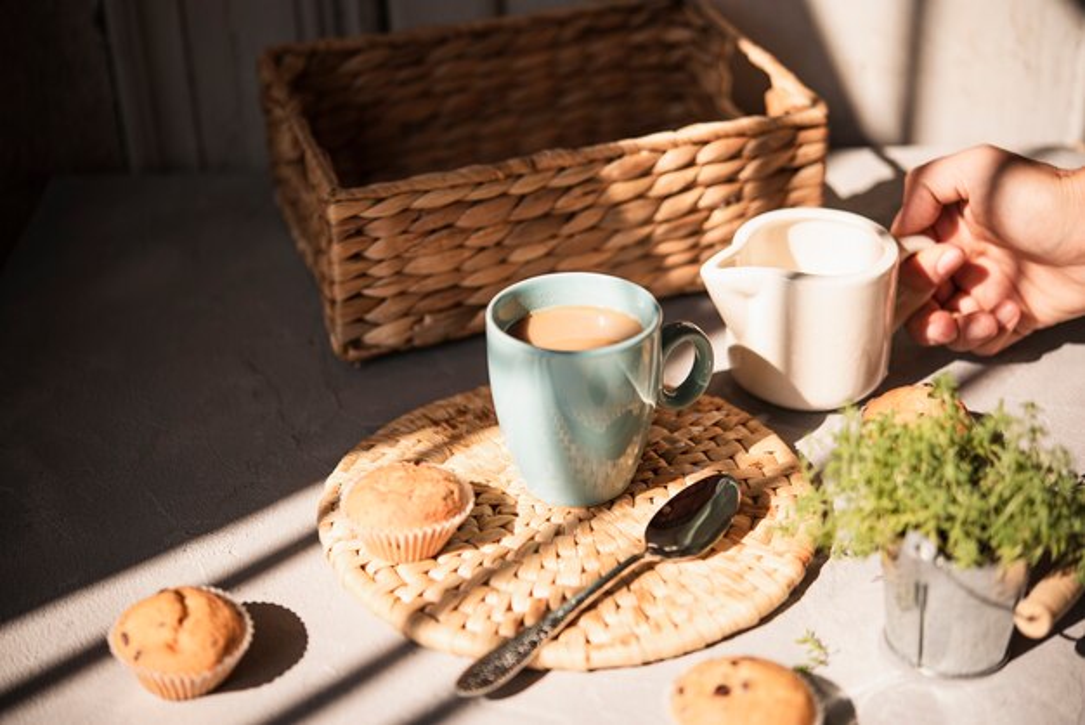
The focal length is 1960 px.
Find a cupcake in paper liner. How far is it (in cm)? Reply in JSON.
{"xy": [182, 640], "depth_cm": 75.5}
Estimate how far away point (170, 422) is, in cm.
94.5
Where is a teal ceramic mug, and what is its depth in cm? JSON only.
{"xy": [584, 385], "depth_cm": 80.2}
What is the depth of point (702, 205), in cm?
99.2
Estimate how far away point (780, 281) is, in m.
0.876
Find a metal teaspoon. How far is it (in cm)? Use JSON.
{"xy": [661, 540], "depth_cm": 81.0}
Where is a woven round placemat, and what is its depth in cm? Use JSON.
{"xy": [576, 540], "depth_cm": 82.6}
